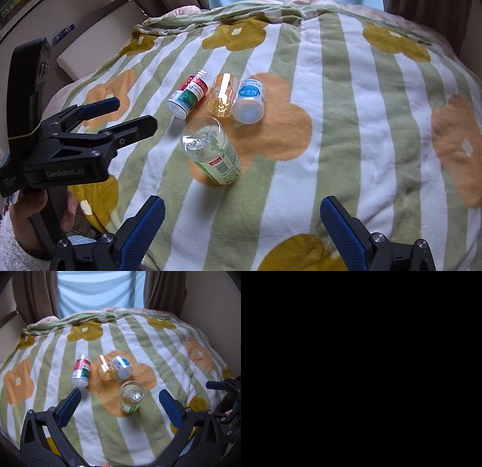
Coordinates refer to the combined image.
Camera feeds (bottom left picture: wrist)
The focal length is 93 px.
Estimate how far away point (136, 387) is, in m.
0.22
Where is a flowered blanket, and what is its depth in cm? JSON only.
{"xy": [135, 343], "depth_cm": 49.9}
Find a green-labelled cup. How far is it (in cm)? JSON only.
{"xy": [131, 396], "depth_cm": 20.4}
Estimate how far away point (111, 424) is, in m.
0.24
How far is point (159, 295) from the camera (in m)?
0.84
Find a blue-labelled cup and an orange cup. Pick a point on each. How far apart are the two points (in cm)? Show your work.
Blue-labelled cup: pixel (123, 366), depth ≈ 31.8 cm
Orange cup: pixel (105, 367), depth ≈ 32.3 cm
Gap across the image ≈ 6.2 cm
Depth gap = 32.3 − 31.8 = 0.5 cm
Total distance = √(gap across the image² + depth gap²) = √(6.2² + 0.5²) = 6.2 cm
